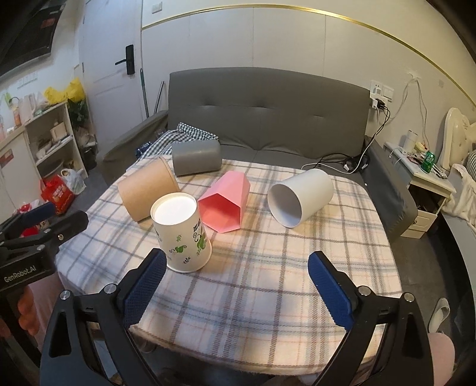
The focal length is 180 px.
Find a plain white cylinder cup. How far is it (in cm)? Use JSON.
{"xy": [300, 195], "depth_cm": 23.7}
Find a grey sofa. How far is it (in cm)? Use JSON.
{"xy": [267, 118], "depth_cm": 87.3}
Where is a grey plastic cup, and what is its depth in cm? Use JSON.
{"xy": [196, 160], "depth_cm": 35.8}
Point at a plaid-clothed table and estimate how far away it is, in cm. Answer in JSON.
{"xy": [267, 297], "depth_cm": 19.1}
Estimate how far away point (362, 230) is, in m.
0.27
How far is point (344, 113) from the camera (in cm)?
74.3
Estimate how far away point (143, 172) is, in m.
0.25
